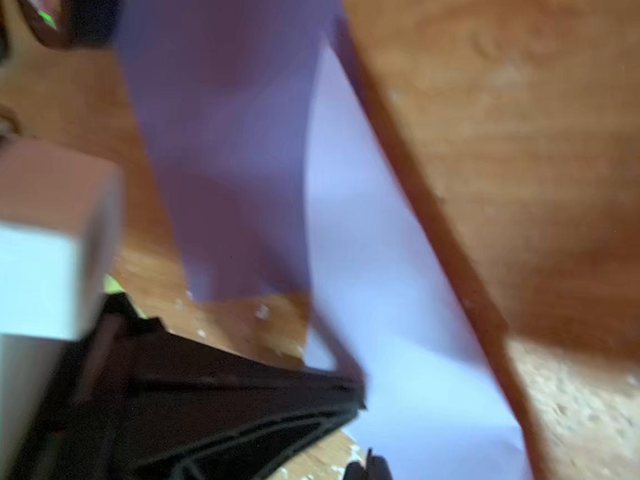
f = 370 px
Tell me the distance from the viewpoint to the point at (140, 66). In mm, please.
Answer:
about 218 millimetres
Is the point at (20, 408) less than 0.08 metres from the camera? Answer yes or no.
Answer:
no
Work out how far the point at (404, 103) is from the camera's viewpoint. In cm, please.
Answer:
about 11.7 centimetres
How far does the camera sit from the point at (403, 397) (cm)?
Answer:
about 13.9 centimetres
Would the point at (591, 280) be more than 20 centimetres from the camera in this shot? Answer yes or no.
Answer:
no
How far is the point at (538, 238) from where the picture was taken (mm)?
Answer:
about 97 millimetres
